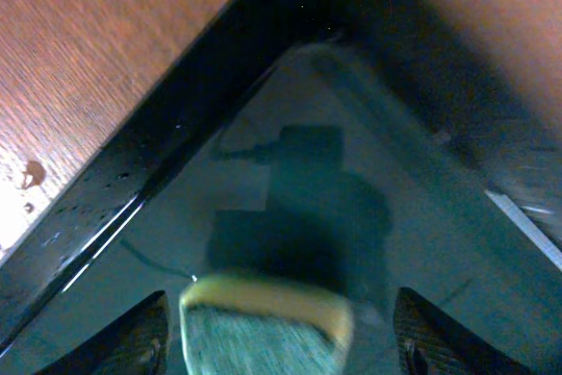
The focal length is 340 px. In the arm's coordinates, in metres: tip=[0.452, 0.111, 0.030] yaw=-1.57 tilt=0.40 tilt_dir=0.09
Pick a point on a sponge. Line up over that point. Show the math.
Sponge: at (264, 328)
Where the gripper would land: (286, 269)
Gap right in the picture ≈ -0.007 m
Gap up in the picture ≈ -0.015 m
Picture right, in the arm's axes = (cos(yaw), sin(yaw)) = (cos(-1.57), sin(-1.57)) = (0.001, -1.000)
Picture up, in the arm's axes = (-sin(yaw), cos(yaw)) = (1.000, 0.001)
Move = gap right · picture right + gap up · picture up = -0.007 · (0.001, -1.000) + (-0.015) · (1.000, 0.001) = (-0.015, 0.007) m
New position = tip + move = (0.452, 0.111) + (-0.015, 0.007) = (0.437, 0.118) m
Distance to move = √((-0.015)² + 0.007²) = 0.017 m
Lined up to begin with (within 0.02 m)? 0.017 < 0.02, so yes
